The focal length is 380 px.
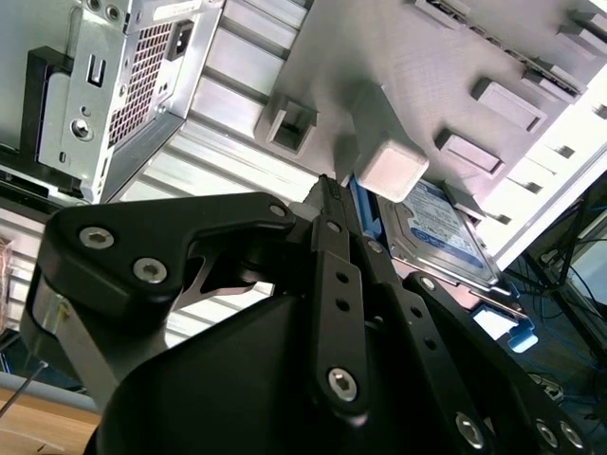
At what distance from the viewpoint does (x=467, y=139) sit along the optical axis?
318mm

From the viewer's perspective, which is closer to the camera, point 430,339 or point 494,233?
point 430,339

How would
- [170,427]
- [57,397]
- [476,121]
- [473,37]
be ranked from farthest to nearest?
[57,397]
[476,121]
[473,37]
[170,427]

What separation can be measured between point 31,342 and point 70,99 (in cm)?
10.4

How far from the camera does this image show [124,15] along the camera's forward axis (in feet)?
0.426

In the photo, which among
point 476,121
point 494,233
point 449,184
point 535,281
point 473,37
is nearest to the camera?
point 473,37

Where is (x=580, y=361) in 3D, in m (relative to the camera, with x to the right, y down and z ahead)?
(1.279, 0.627, 1.705)

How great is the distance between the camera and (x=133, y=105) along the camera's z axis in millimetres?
222

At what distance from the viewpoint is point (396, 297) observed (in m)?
0.097

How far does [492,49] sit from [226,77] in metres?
0.208

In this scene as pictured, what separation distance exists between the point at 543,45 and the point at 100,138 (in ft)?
1.008

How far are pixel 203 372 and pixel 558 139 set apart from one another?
1.206ft

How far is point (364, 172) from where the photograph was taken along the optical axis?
19.0 cm

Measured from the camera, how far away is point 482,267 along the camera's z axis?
0.803 feet

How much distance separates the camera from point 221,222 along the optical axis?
9.6cm

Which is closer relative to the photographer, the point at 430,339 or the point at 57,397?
the point at 430,339

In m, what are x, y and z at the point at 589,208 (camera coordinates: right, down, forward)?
(0.872, -0.052, 1.128)

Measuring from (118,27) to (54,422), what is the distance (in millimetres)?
976

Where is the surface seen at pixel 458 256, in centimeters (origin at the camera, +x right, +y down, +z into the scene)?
(10.0, 2.0, 24.0)

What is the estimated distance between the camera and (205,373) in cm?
6.3

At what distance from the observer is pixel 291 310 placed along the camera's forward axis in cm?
8.6

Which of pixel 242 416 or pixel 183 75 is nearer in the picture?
pixel 242 416

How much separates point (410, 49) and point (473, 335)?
0.814 ft
